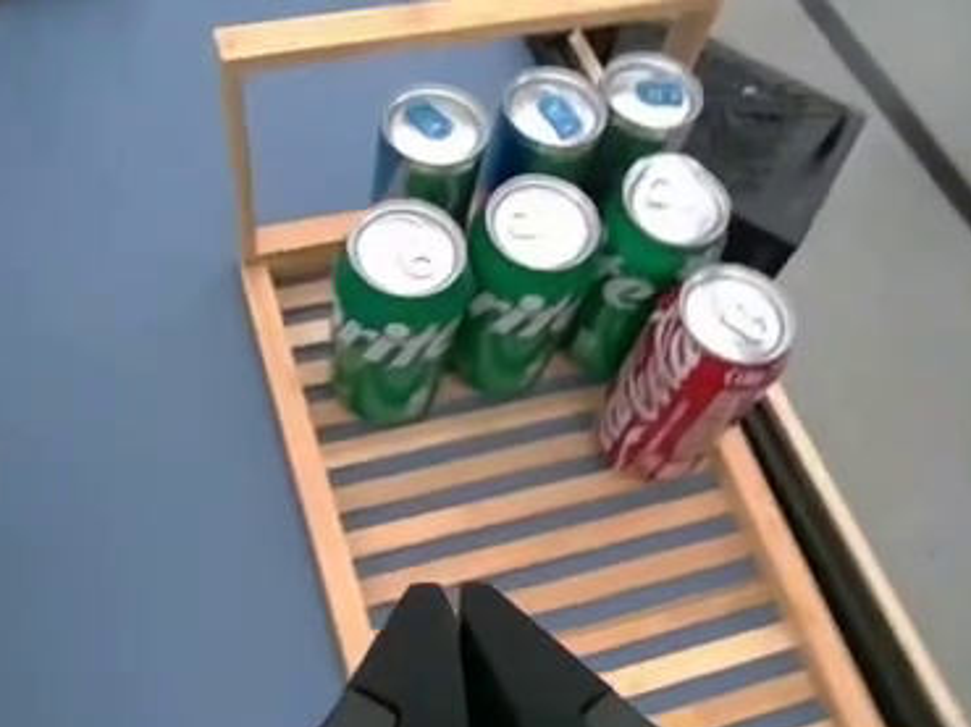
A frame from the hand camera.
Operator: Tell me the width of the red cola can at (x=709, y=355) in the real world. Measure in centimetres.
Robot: 6.1 centimetres
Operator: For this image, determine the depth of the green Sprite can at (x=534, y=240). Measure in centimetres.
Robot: 39.4 centimetres
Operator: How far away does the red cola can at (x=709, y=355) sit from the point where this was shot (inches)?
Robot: 14.9 inches
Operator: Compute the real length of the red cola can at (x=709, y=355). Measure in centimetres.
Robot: 12.1 centimetres
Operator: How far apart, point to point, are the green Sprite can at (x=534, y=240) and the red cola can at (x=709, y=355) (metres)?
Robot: 0.095 metres
